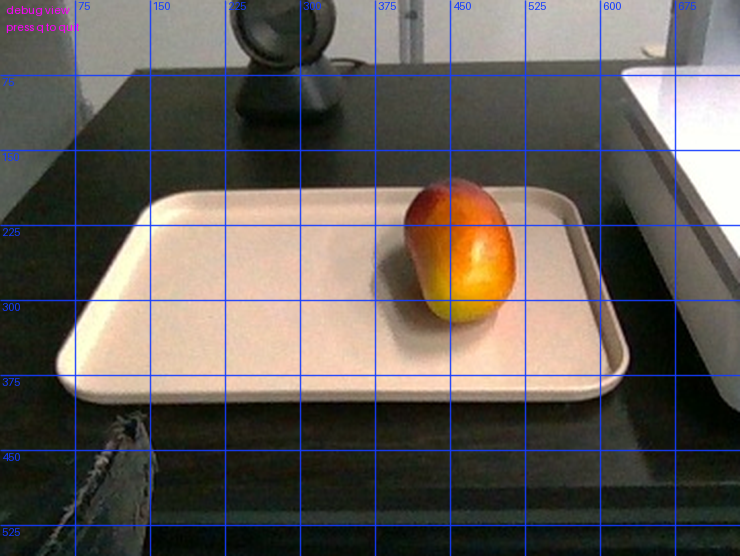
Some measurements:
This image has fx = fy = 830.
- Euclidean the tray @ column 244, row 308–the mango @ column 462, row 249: 13.8 cm
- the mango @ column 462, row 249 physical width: 5.9 cm
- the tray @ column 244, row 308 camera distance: 49.4 cm
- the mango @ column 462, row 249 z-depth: 45.4 cm
